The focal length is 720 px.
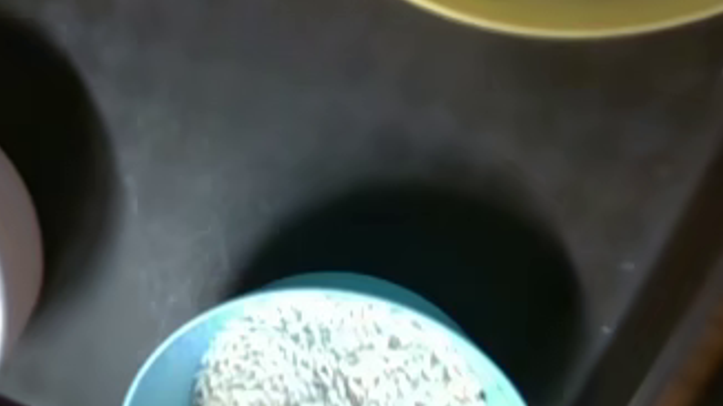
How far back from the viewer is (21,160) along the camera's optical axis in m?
0.224

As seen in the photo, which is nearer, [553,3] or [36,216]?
[553,3]

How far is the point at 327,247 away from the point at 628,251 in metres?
0.087

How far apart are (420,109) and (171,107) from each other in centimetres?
7.4

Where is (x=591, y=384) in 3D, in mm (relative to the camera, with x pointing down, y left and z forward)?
(57, -70, 228)

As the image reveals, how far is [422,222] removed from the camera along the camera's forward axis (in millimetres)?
220

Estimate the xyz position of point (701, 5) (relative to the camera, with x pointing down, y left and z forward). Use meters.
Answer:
(-0.046, -0.079, 0.185)

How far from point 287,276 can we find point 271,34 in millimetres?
73

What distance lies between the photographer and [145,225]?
22.6cm

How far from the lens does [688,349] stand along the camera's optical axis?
22.0 cm

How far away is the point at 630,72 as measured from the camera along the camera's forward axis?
0.677 feet

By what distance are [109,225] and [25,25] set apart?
2.60 inches

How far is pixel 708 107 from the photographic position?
0.207 m

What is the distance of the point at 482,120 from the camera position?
0.695 ft

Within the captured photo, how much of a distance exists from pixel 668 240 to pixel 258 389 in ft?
0.423

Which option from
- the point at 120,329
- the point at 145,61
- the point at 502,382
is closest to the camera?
the point at 502,382

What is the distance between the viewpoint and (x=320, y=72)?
212 mm

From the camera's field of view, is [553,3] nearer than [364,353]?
Yes

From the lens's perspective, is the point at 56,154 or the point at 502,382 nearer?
the point at 502,382

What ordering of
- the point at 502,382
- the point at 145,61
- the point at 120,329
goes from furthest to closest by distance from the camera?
the point at 120,329 > the point at 145,61 > the point at 502,382

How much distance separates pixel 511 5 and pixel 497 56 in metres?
0.017

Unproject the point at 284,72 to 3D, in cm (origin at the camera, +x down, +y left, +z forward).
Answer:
(-3.8, 2.3, 21.2)

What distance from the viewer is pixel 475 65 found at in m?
0.209
